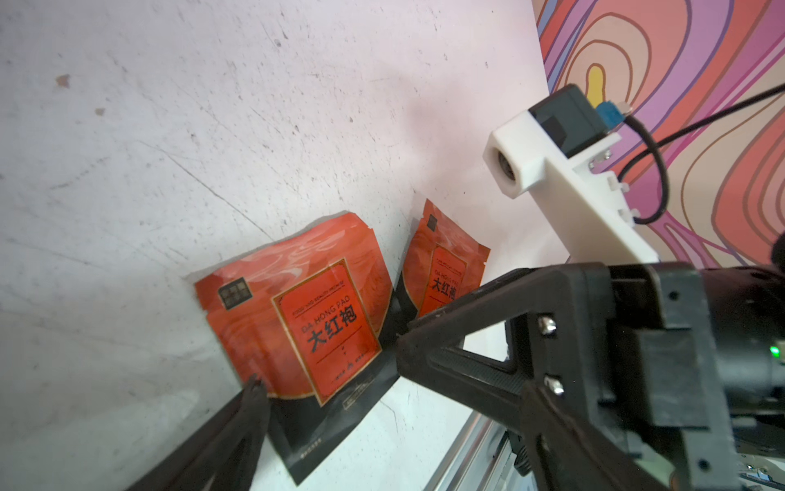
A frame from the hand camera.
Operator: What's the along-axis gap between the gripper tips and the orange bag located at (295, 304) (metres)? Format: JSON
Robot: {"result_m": 0.030}
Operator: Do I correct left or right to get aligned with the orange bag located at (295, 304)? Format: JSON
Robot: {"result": "left"}
